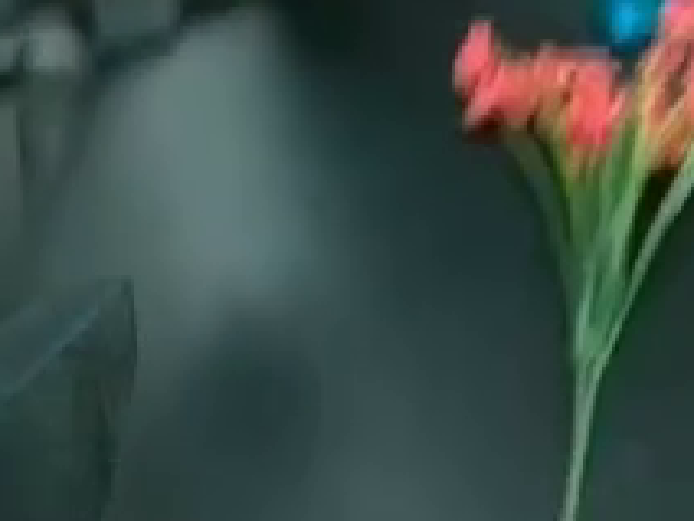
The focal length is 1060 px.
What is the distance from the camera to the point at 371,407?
50.9cm

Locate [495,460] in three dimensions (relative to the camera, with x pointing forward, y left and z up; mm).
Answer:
(483, -67, -88)

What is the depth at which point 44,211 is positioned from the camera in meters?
0.621

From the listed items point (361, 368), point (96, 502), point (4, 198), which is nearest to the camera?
point (96, 502)

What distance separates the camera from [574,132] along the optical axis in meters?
0.541

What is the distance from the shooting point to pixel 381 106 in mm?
614

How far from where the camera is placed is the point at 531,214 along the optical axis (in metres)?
0.550

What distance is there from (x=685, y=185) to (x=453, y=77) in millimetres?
161

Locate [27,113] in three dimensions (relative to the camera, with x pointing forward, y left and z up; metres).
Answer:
(0.666, 0.198, 0.093)

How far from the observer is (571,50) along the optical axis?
1.995 feet

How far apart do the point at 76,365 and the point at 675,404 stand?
0.427 m

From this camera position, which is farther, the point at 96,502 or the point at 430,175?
the point at 430,175

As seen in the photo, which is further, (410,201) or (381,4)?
(381,4)

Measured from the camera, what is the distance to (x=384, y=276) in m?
0.549

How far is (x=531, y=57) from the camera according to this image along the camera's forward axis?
61.1 centimetres

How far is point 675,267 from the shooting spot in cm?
51.7

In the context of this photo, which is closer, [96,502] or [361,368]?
[96,502]

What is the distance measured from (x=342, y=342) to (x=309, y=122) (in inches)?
5.87

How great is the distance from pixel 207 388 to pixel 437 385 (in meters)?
0.114

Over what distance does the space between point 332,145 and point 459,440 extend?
7.68 inches

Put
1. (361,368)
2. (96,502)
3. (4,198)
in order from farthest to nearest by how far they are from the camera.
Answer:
(4,198)
(361,368)
(96,502)

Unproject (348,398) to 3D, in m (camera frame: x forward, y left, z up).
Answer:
(0.515, -0.002, -0.064)

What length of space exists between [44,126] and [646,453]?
406mm
